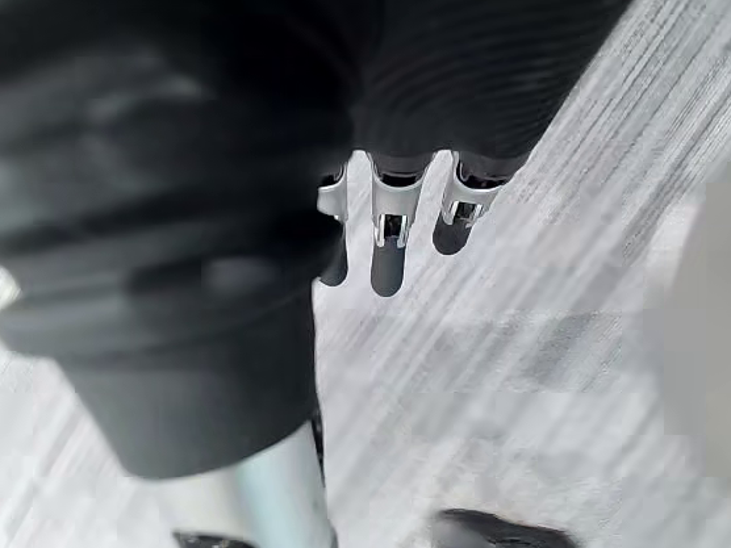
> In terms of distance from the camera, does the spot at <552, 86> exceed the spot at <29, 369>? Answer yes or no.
No.
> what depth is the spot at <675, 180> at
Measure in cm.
48.2 cm.
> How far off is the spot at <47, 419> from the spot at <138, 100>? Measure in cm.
106.7 cm.
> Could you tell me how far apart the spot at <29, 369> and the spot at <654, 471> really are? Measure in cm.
116.8 cm.
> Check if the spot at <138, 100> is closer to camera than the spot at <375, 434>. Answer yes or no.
Yes.
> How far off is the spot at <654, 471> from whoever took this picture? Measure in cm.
43.0 cm.
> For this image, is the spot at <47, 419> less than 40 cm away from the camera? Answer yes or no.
No.
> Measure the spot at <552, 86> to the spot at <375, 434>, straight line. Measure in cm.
54.8 cm.
